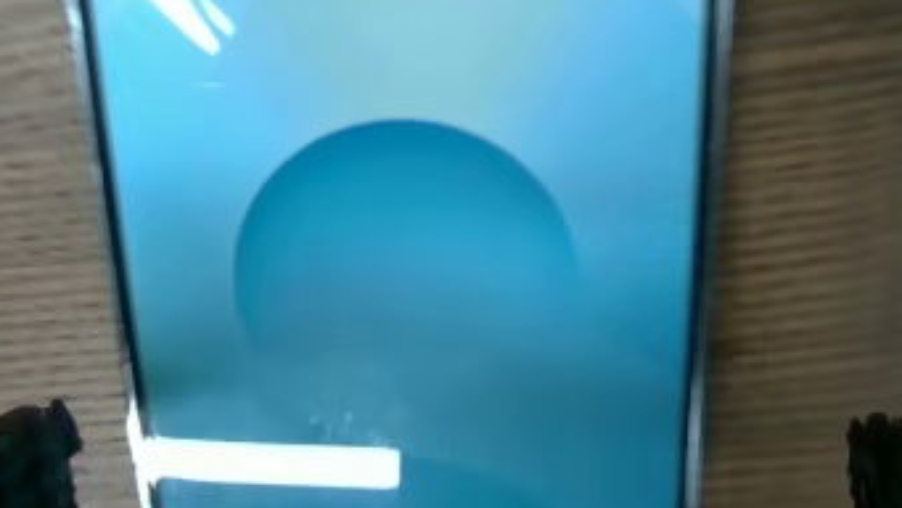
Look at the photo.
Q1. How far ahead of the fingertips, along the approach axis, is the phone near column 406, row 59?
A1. 0.7 inches

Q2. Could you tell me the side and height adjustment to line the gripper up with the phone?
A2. Left by 0.3 inches; up by 1.6 inches

